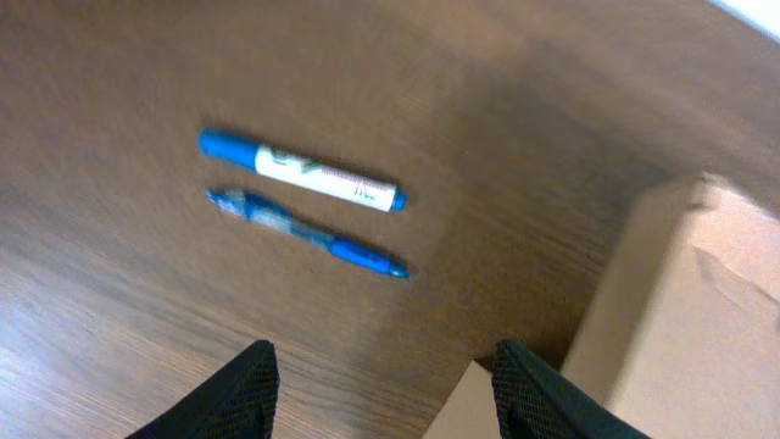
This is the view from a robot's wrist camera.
The camera sees the blue pen at (241,203) at a depth of 26.6 cm.
The camera sees the box at (673,360) at a depth of 20.3 cm.
In the camera picture, the jaws need to travel toward the box at (673,360) by going down.
Relative to the gripper, the box at (673,360) is on the right.
The arm's lateral step to align the jaws with the blue pen at (241,203) is 10.0 cm to the left.
